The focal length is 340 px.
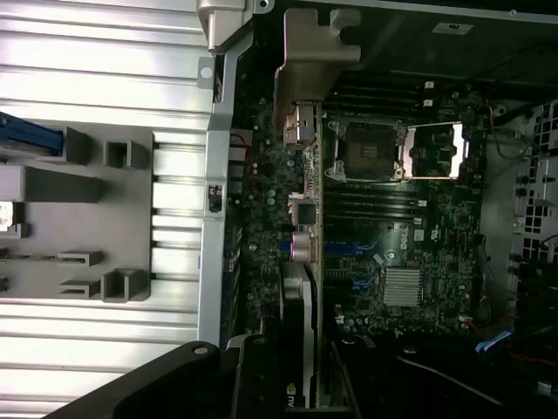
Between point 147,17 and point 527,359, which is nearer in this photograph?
point 527,359

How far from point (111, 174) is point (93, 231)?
72 mm

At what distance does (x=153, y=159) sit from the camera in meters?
0.41

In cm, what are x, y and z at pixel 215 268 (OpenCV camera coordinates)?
(-4.6, 4.0, 25.3)

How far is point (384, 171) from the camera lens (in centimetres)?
40.3

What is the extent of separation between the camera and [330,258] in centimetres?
40.6

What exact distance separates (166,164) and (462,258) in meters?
0.38

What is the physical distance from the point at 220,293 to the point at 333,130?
0.784 ft

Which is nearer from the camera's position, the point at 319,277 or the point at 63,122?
the point at 319,277

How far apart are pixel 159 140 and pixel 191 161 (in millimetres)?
45

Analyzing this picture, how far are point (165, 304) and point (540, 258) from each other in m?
0.45

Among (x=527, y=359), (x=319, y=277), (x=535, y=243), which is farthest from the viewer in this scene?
(x=535, y=243)

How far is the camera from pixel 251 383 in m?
0.08

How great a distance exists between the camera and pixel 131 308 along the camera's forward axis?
0.42 meters

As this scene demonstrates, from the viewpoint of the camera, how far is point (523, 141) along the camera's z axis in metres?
0.42

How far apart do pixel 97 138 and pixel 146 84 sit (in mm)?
87

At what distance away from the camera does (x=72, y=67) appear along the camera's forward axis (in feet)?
1.33

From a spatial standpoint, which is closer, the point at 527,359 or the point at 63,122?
the point at 527,359

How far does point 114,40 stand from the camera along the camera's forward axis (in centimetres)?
40.5

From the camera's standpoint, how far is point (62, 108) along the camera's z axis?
40.7 centimetres

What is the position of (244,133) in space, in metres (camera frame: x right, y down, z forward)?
(-0.036, -0.086, 0.367)

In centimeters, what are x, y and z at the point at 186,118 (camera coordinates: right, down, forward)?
(-11.0, -11.4, 41.0)

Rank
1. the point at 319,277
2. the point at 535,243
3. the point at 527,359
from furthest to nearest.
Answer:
the point at 535,243
the point at 527,359
the point at 319,277
